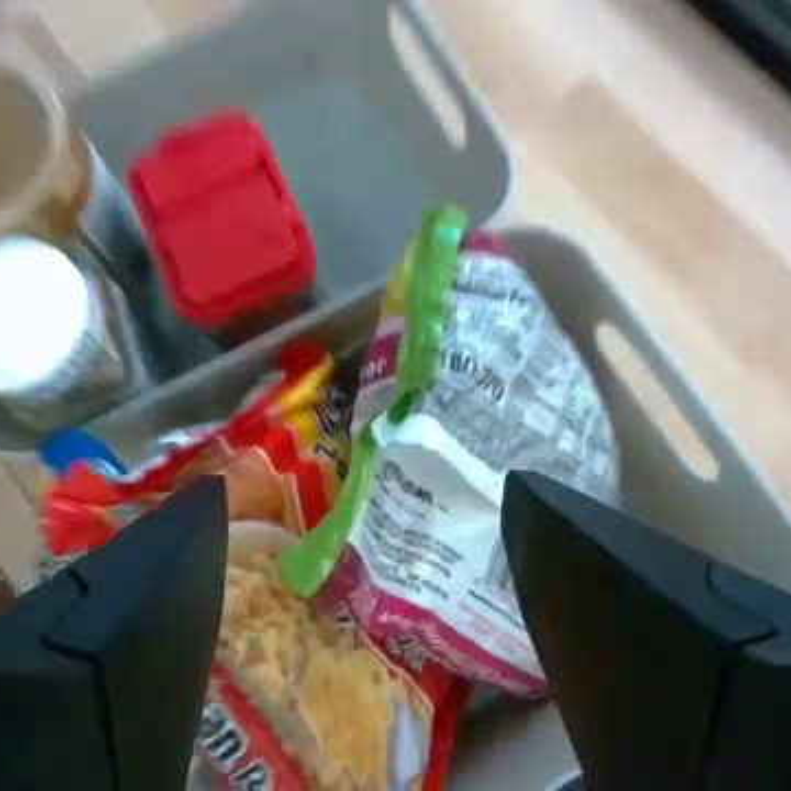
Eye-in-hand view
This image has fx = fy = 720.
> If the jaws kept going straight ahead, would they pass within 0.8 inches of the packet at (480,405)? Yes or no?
no
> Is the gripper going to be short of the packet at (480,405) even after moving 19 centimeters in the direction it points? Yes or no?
no
